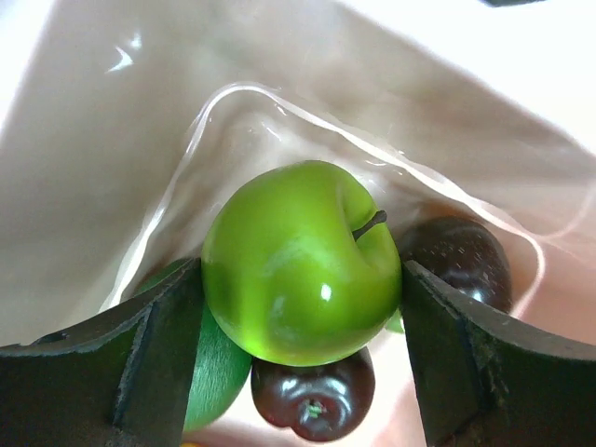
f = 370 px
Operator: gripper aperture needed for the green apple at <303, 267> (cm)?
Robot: 7.0 centimeters or so.
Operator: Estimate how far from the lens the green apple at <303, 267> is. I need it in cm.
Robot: Depth: 10.8 centimeters.
